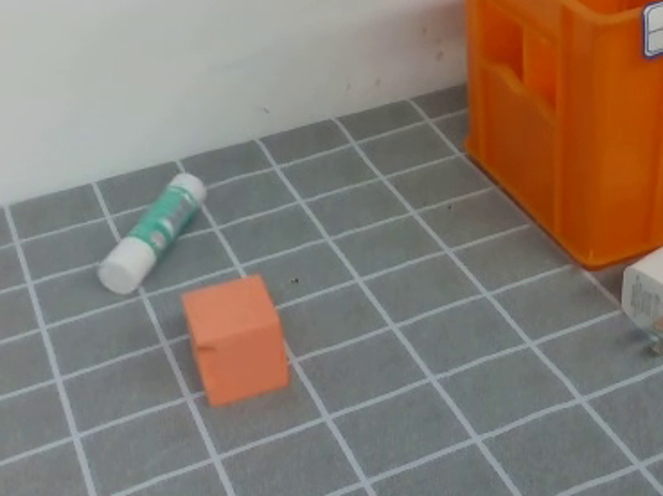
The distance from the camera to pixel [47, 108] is 62 cm.
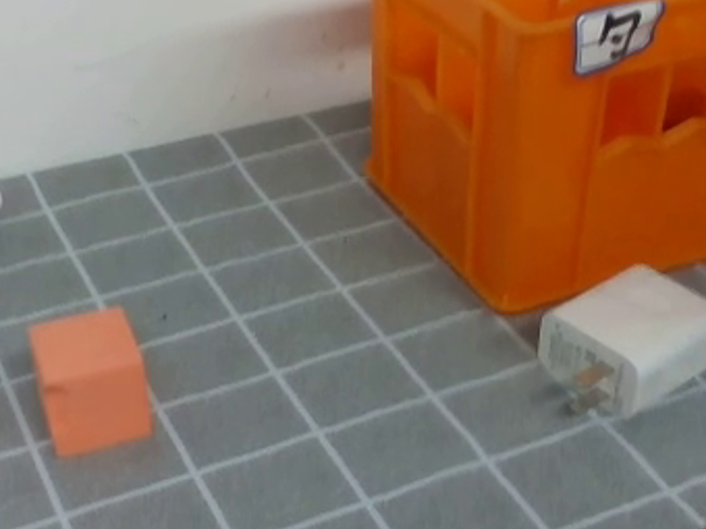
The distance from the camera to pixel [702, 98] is 57 cm.
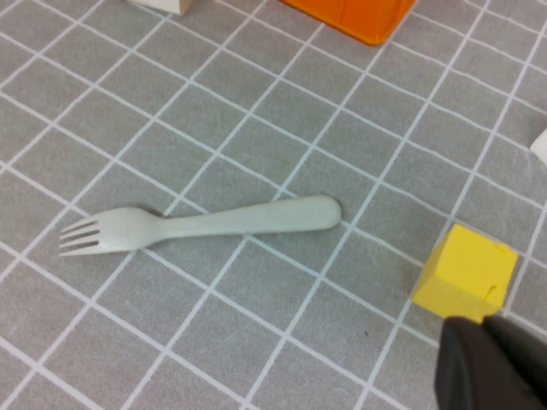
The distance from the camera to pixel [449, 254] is 26 cm.
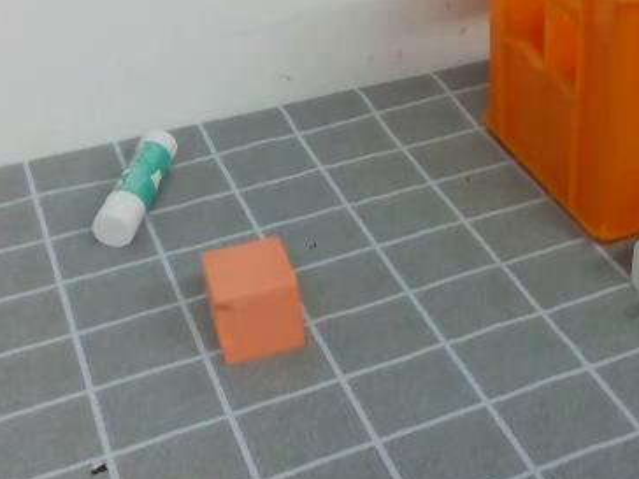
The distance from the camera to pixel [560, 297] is 51 cm.
